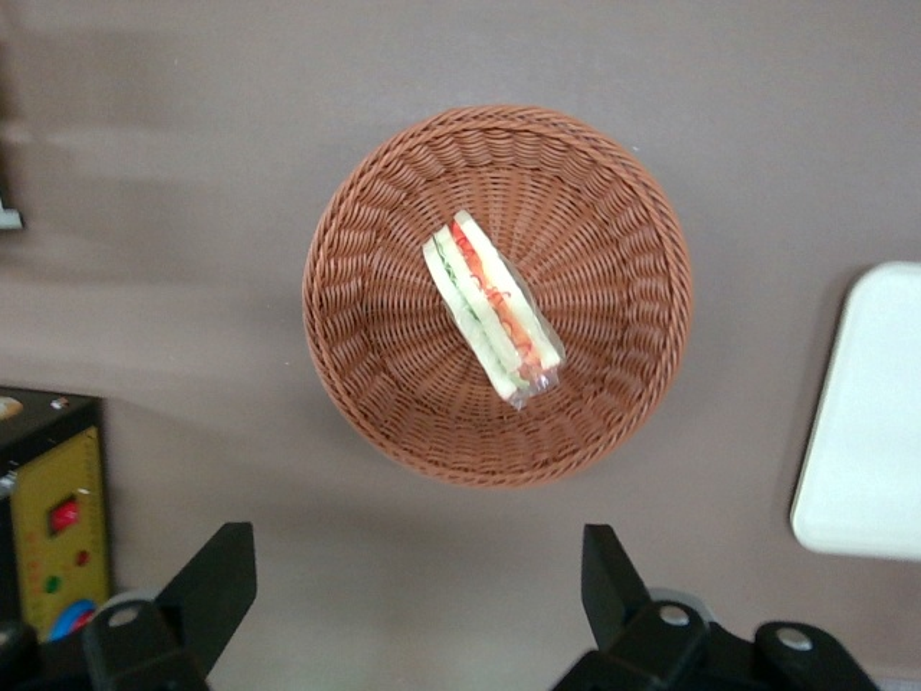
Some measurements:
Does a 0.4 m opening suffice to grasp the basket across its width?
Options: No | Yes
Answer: Yes
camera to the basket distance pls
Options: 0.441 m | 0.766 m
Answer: 0.441 m
